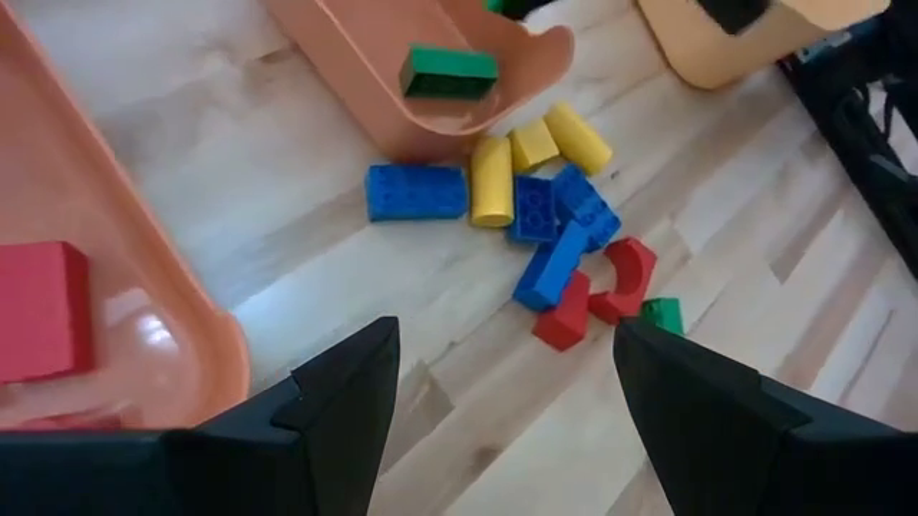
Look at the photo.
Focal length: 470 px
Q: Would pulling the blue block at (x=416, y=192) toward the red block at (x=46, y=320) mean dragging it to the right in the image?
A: no
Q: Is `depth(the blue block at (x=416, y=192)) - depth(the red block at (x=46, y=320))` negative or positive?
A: positive
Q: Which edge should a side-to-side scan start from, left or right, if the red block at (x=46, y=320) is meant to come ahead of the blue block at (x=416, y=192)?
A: left
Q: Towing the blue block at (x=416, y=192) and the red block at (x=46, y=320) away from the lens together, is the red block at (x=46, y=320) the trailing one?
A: yes
